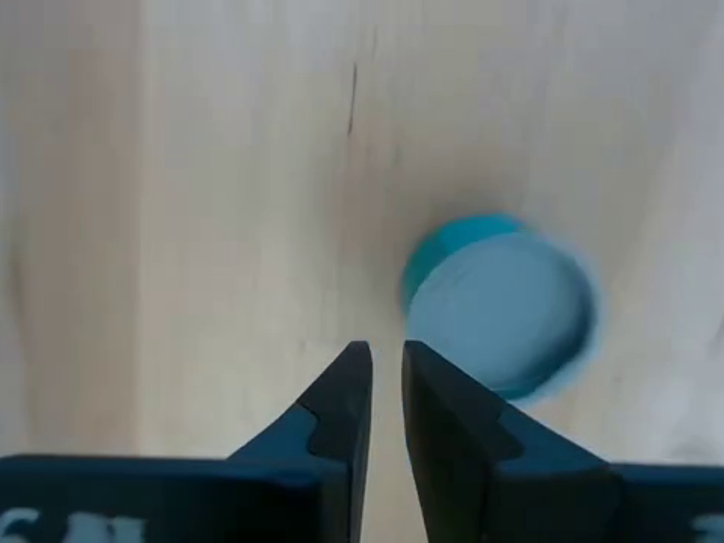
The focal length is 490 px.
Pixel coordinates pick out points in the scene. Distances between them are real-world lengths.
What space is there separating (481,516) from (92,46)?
0.181m

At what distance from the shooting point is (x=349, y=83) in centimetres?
16.8

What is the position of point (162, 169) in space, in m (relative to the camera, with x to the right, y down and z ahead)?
(-0.073, -0.037, 0.175)

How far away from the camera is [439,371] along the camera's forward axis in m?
0.088

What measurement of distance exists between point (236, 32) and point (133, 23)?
0.034 meters

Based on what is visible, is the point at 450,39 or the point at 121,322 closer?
the point at 450,39

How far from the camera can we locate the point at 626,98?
17.2 cm

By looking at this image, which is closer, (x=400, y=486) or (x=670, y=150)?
(x=670, y=150)

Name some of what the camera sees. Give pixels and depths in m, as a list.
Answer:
- can (501, 306): 0.175 m

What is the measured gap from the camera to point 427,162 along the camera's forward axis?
0.581 feet

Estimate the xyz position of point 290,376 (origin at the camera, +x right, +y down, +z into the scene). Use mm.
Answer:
(-30, 44, 204)

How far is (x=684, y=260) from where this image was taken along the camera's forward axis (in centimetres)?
19.2

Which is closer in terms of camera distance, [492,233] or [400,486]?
[492,233]

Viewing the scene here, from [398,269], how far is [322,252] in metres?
0.030

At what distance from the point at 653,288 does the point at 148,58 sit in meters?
0.206

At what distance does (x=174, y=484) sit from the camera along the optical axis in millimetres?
34

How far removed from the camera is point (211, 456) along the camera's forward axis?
21.8cm

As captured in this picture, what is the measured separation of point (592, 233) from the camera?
18.7 cm
